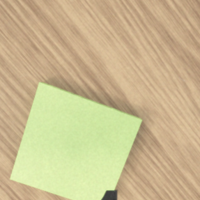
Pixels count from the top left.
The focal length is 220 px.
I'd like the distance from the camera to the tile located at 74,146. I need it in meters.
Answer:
The camera is separated from the tile located at 74,146 by 0.17 meters.
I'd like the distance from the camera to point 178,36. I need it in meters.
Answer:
The camera is separated from point 178,36 by 0.16 meters.
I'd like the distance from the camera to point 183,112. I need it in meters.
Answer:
The camera is separated from point 183,112 by 0.16 meters.
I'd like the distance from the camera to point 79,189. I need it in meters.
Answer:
The camera is separated from point 79,189 by 0.17 meters.
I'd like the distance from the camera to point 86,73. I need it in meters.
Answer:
The camera is separated from point 86,73 by 0.17 meters.
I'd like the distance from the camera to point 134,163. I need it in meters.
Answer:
The camera is separated from point 134,163 by 0.17 meters.
